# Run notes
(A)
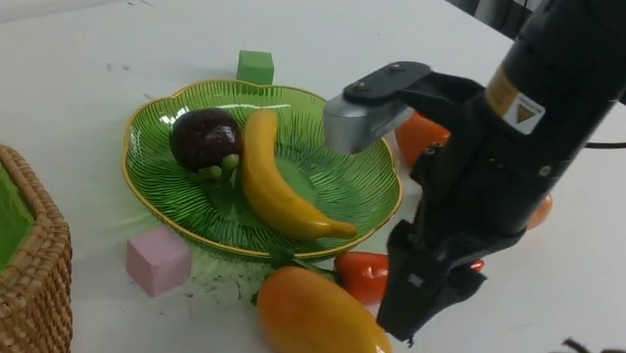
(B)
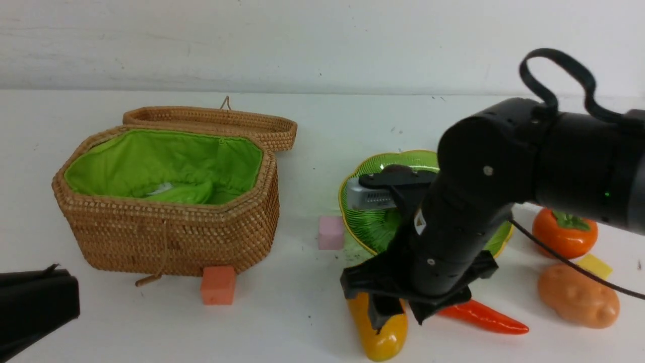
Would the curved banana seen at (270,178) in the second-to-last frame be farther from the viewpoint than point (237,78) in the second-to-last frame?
No
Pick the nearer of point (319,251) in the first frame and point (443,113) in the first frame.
Point (443,113) in the first frame
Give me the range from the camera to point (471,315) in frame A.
562 mm
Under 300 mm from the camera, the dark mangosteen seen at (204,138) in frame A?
No
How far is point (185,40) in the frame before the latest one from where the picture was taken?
826 mm
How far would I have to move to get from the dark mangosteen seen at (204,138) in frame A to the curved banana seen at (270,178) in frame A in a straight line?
66 mm
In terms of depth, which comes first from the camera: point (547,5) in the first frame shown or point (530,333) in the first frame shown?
Point (547,5) in the first frame shown
